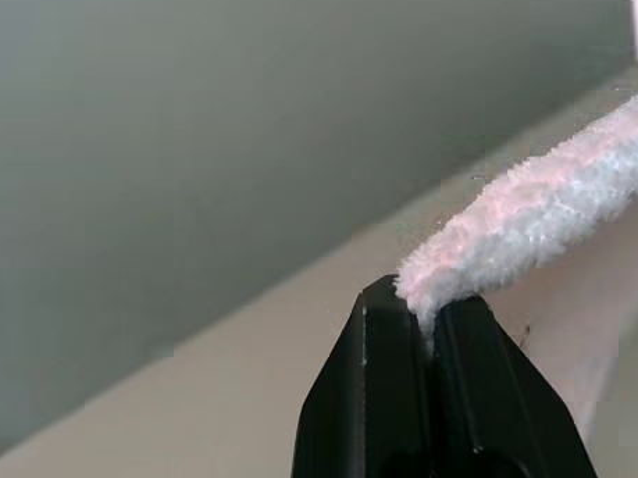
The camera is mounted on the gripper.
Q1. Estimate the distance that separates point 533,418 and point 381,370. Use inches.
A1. 0.7in.

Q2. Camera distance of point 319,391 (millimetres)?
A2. 70mm.

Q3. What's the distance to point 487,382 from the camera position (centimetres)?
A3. 6.5cm.

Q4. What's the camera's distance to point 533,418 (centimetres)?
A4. 6.2cm.

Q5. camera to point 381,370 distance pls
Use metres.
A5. 0.068m.

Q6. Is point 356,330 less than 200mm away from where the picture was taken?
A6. Yes.

